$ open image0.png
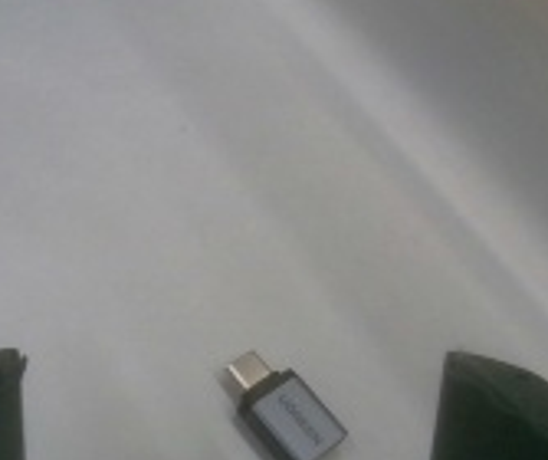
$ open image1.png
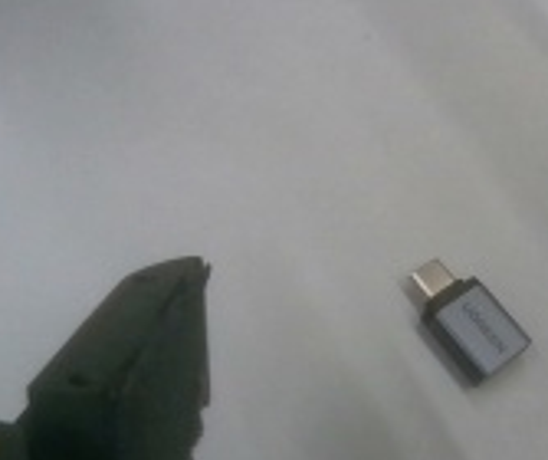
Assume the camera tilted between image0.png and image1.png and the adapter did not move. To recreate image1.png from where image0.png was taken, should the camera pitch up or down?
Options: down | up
down
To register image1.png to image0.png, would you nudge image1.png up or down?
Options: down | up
down
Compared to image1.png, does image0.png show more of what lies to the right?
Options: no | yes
yes
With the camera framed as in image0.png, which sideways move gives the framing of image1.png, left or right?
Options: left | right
left
